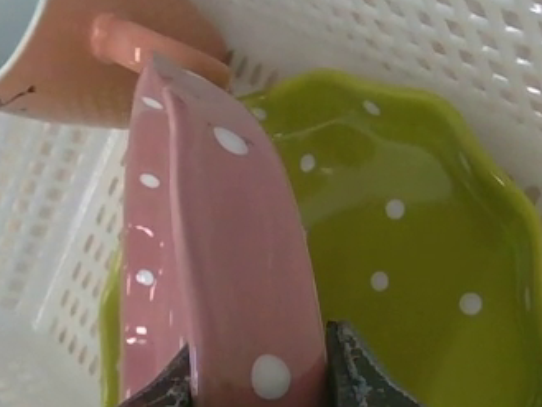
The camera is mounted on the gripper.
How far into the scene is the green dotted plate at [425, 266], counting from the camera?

Roughly 23.6 cm from the viewpoint.

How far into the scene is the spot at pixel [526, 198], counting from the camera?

Roughly 21.1 cm from the viewpoint.

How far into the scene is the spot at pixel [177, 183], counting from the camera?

Roughly 12.0 cm from the viewpoint.

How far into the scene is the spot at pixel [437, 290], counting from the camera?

Roughly 23.2 cm from the viewpoint.

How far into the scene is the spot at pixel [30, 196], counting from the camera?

Roughly 35.6 cm from the viewpoint.

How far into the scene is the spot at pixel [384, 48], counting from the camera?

Roughly 23.4 cm from the viewpoint.

